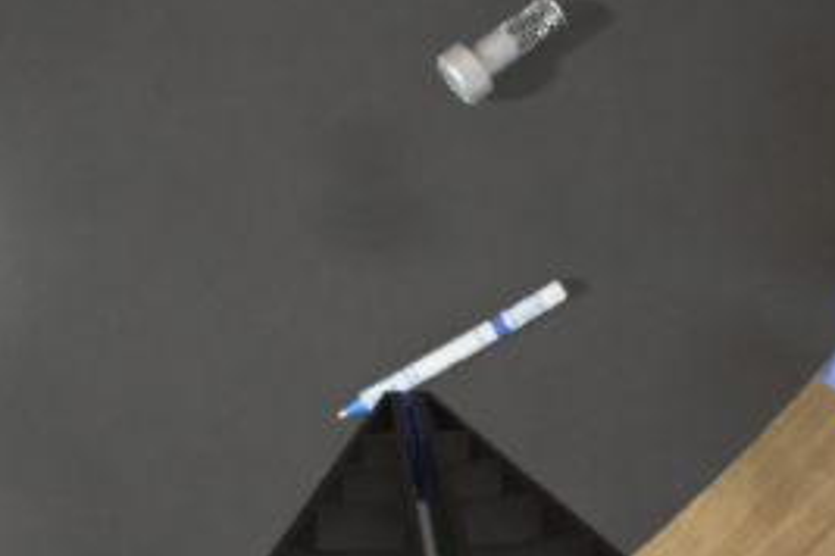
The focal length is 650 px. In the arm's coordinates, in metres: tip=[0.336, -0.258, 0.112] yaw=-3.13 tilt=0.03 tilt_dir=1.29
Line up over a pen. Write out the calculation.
Pen: pixel (461, 348)
Where the gripper would land: (387, 291)
Error right in the image ≈ 0.033 m
Error up in the image ≈ -0.025 m
Image right, in the arm's axes = (cos(yaw), sin(yaw)) = (cos(-3.13), sin(-3.13)) = (-1.000, -0.012)
Image up, in the arm's axes = (-sin(yaw), cos(yaw)) = (0.012, -1.000)
Move = error right * image right + error up * image up = 0.033 * (-1.000, -0.012) + (-0.025) * (0.012, -1.000) = (-0.033, 0.025) m
New position = tip + move = (0.336, -0.258) + (-0.033, 0.025) = (0.303, -0.233) m
Distance to move = sqrt((-0.033)^2 + 0.025^2) = 0.041 m
Already lined up (within 0.02 m)? 0.041 >= 0.02, so no
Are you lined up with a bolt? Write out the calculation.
Bolt: pixel (498, 48)
Where the gripper would land: (387, 291)
Error right in the image ≈ 0.046 m
Error up in the image ≈ 0.105 m
Image right, in the arm's axes = (cos(yaw), sin(yaw)) = (cos(-3.13), sin(-3.13)) = (-1.000, -0.012)
Image up, in the arm's axes = (-sin(yaw), cos(yaw)) = (0.012, -1.000)
Move = error right * image right + error up * image up = 0.046 * (-1.000, -0.012) + 0.105 * (0.012, -1.000) = (-0.045, -0.106) m
New position = tip + move = (0.336, -0.258) + (-0.045, -0.106) = (0.291, -0.364) m
Distance to move = sqrt((-0.045)^2 + (-0.106)^2) = 0.115 m
Lined up (within 0.02 m)? 0.115 >= 0.02, so no
